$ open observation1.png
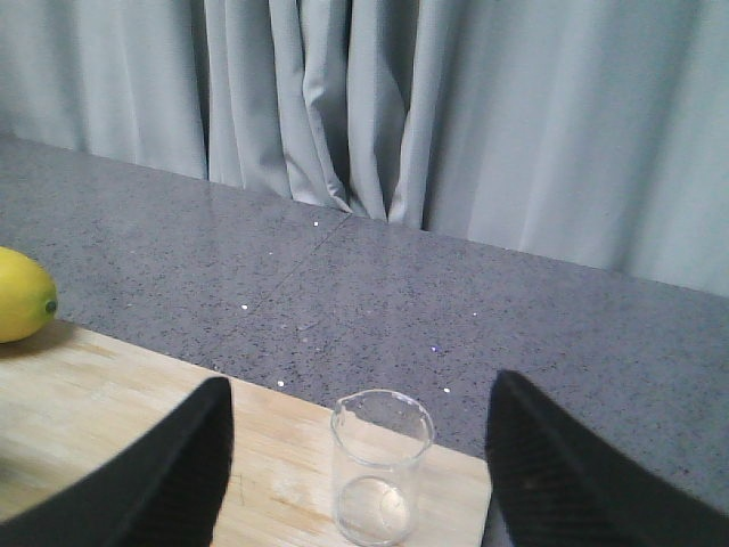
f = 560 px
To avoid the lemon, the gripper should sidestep right.
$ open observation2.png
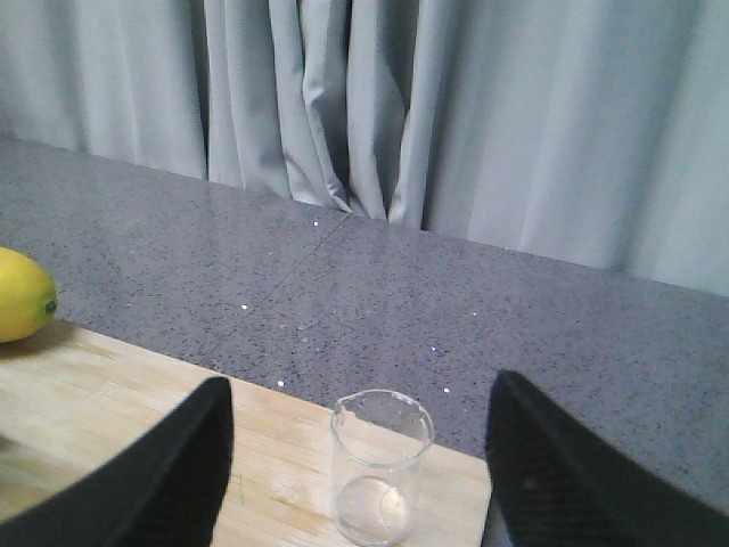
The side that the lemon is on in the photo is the left.
